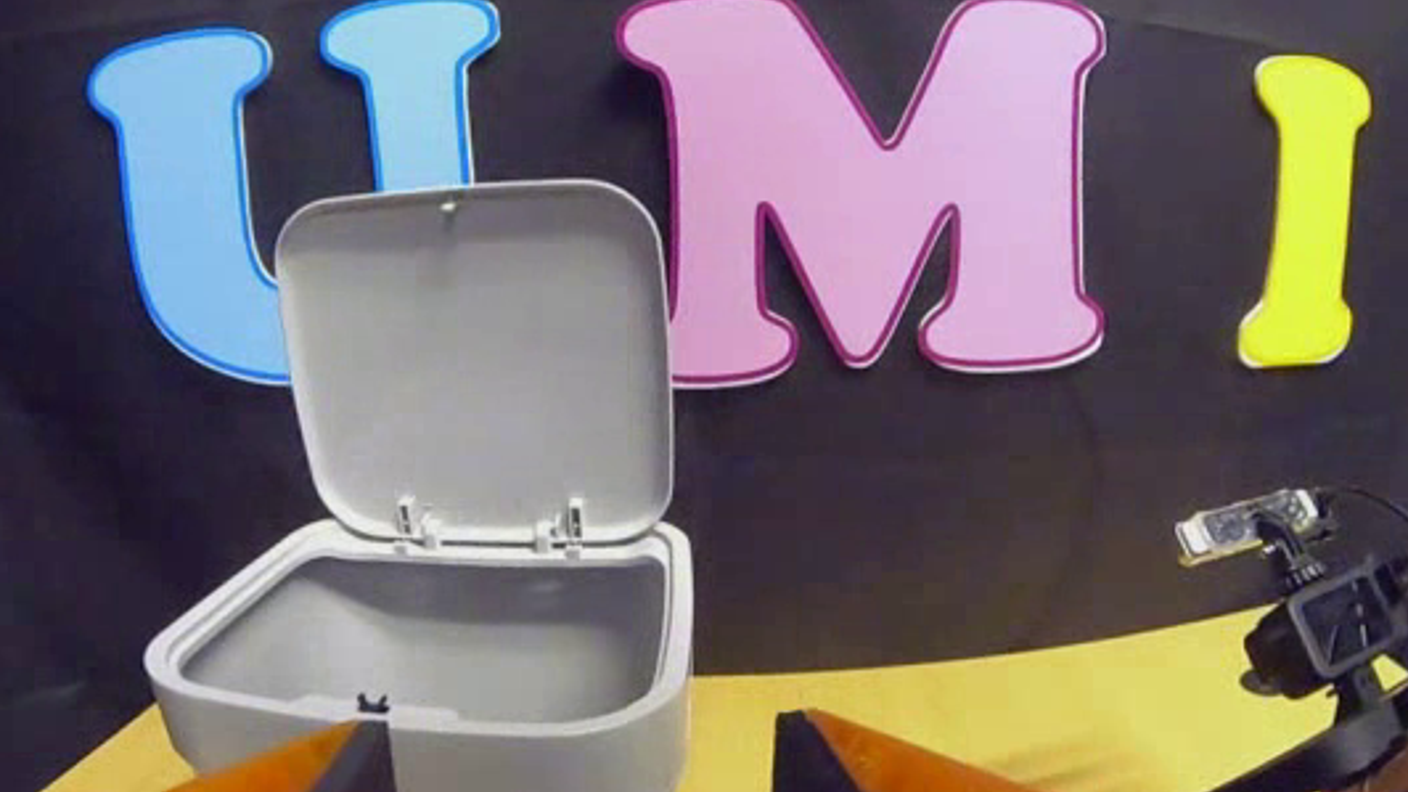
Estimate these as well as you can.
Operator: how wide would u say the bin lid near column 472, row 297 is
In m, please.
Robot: 0.198 m
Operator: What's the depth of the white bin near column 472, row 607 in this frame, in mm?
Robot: 461 mm
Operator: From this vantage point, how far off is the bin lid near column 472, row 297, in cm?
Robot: 41.1 cm
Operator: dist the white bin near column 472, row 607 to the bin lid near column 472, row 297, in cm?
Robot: 20.5 cm
